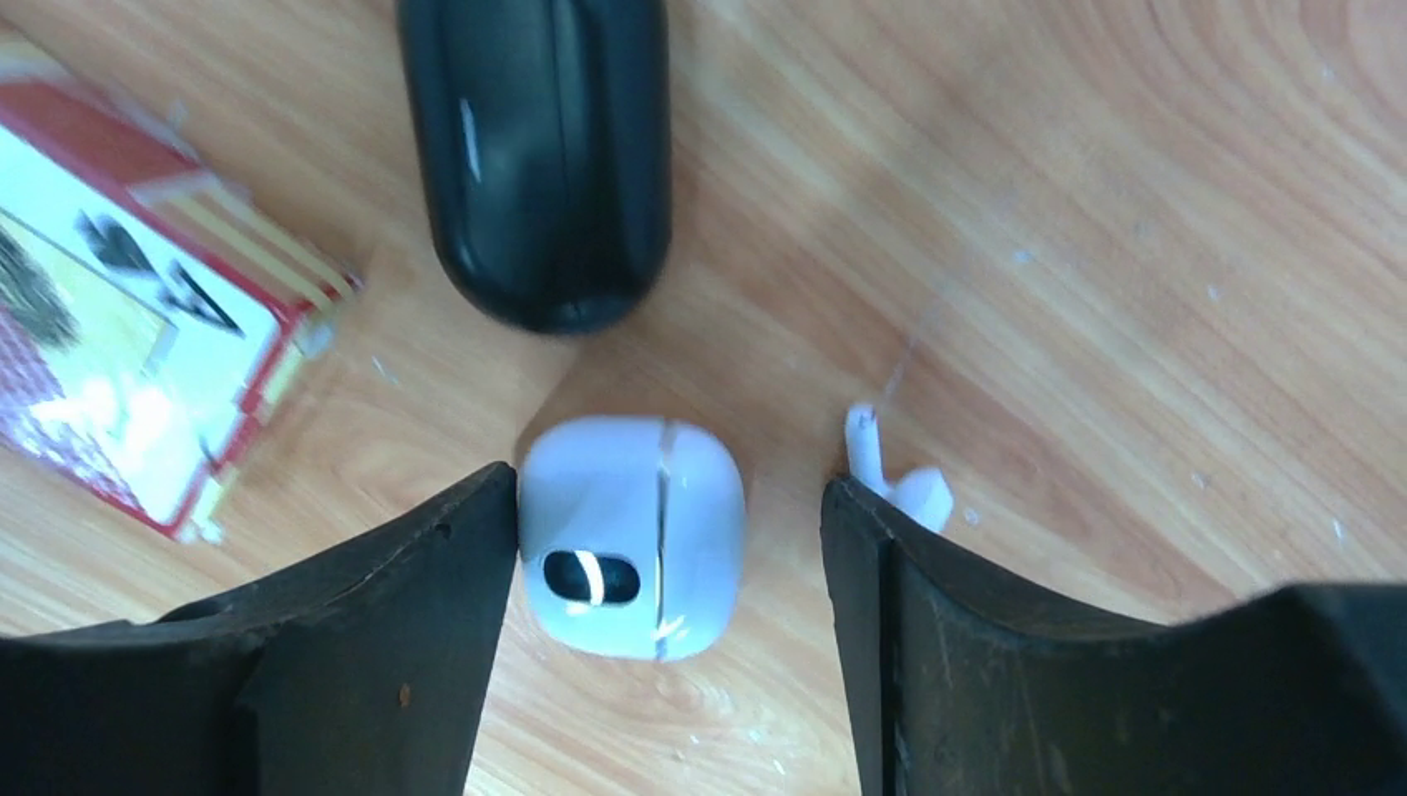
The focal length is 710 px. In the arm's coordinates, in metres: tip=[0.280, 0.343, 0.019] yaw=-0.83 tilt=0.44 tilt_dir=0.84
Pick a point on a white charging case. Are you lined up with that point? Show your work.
White charging case: pixel (632, 509)
Where the gripper would land: (668, 480)
Error right in the image ≈ -0.005 m
Error up in the image ≈ 0.002 m
Image right, in the arm's axes = (cos(yaw), sin(yaw)) = (cos(-0.83), sin(-0.83)) = (0.675, -0.738)
Image up, in the arm's axes = (-sin(yaw), cos(yaw)) = (0.738, 0.675)
Move = error right × image right + error up × image up = -0.005 × (0.675, -0.738) + 0.002 × (0.738, 0.675) = (-0.002, 0.005) m
Target = tip + move = (0.280, 0.343) + (-0.002, 0.005) = (0.278, 0.348) m
Distance to move = √((-0.002)² + 0.005²) = 0.005 m
Lined up (within 0.02 m)? 0.005 < 0.02, so yes
